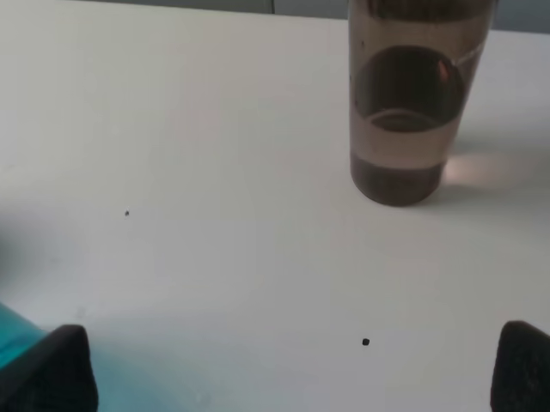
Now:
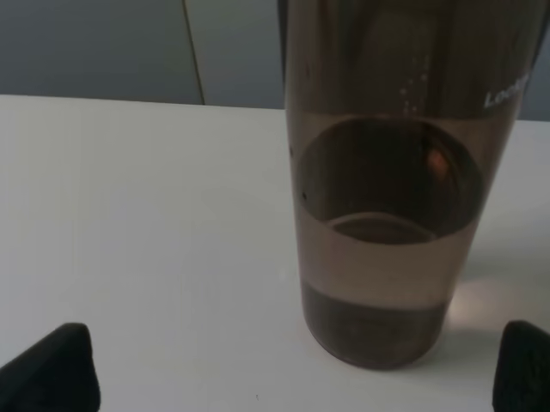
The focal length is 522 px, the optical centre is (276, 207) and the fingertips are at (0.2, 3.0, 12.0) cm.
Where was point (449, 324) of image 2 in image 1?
[447, 179]
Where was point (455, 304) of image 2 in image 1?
[451, 167]
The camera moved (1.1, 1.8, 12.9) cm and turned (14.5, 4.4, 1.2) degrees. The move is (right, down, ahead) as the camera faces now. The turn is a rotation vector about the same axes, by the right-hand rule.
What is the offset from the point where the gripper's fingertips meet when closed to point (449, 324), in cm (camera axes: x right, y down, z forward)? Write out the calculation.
Match in image 1: (447, 179)
Lens distortion: small
Corrected for the turn = (447, 179) rotated by (-14.5, -4.4, -1.2) degrees = (407, 309)
Disparity in x = 407 - 449 = -42 px
Pixels from centre = 407 - 276 = 131 px
Depth = (focal length × move right - pixels from centre × move ahead) / disparity = (522 × 1.1 - 131 × 12.9) / (-42) = (574.2 - 1689.9) / (-42) = -1115.7 / (-42) = 26.6 cm
Right of the camera = (x - centre x) × depth / focal length = (449 - 276) × 26.6 / 522 = 8.8 cm
Down from the camera = (y - centre y) × depth / focal length = (324 - 207) × 26.6 / 522 = 6.0 cm
From the fingertips = (right, down, depth) - fingertips = (8.8, 6.0, 26.6) - (0.2, 3.0, 12.0) = (8.6, 3.0, 14.6) cm
Between the fingers? no
